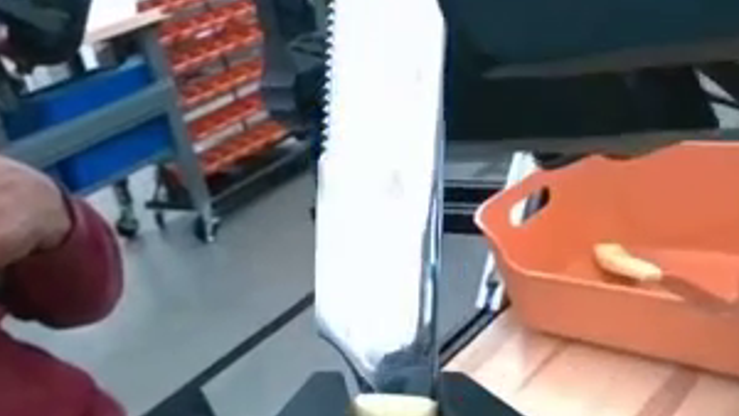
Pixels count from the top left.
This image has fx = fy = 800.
camera proximity the knife located at (385,195) vs the point at (136,70) = the knife located at (385,195)
estimated depth of the point at (156,387) = 2.24 m
Distance (the point at (136,70), the knife located at (385,195)) = 3.19 m
the point at (168,247) camera distance = 3.39 m
measured distance the point at (156,387) to the point at (168,247) = 1.23 m
farther from camera (the point at (210,94) vs the point at (540,296)) = the point at (210,94)
the point at (173,372) distance from lens = 2.30 m
